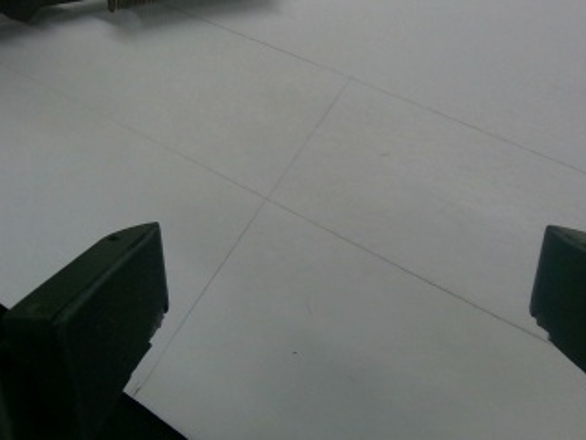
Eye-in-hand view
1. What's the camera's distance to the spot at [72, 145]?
23.0 cm
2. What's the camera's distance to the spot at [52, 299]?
6.4 cm
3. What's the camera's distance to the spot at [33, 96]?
24.7 cm
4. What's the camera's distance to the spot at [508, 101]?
22.1 cm
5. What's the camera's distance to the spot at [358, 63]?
23.9 cm
